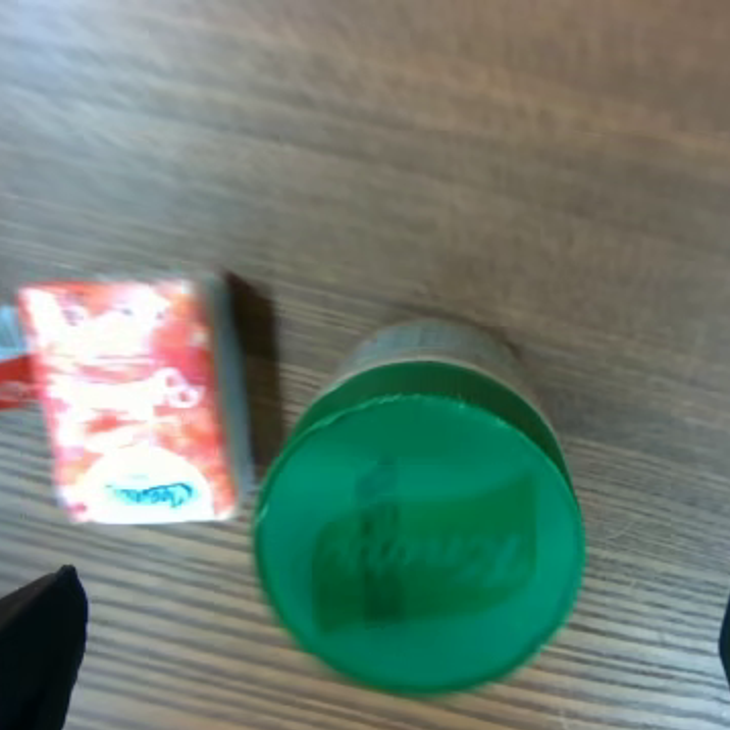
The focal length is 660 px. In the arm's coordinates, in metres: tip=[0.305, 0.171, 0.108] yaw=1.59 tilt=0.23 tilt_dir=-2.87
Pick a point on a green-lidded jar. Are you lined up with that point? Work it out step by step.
Green-lidded jar: at (414, 535)
Where the gripper would land: (413, 512)
Error right in the image ~ 0.000 m
Error up in the image ~ -0.005 m
Image right, in the arm's axes = (cos(yaw), sin(yaw)) = (cos(1.59), sin(1.59)) = (-0.019, 1.000)
Image up, in the arm's axes = (-sin(yaw), cos(yaw)) = (-1.000, -0.019)
Move = error right * image right + error up * image up = 0.000 * (-0.019, 1.000) + (-0.005) * (-1.000, -0.019) = (0.005, 0.000) m
Target = tip + move = (0.305, 0.171) + (0.005, 0.000) = (0.310, 0.171) m
Length of the move = sqrt(0.005**2 + 0.000**2) = 0.005 m
Lined up (within 0.02 m)? 0.005 < 0.02, so yes
